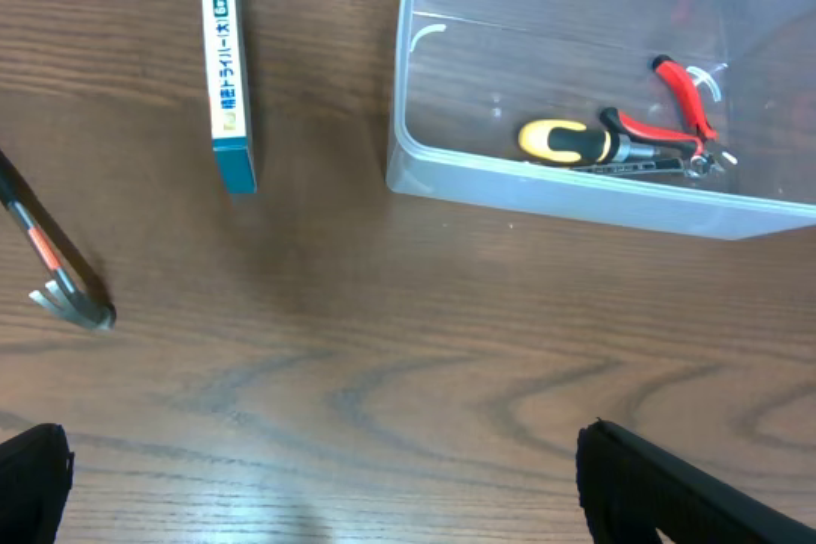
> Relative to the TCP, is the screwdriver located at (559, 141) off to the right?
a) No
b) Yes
b) Yes
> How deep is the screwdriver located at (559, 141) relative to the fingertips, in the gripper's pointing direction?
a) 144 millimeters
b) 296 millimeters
b) 296 millimeters
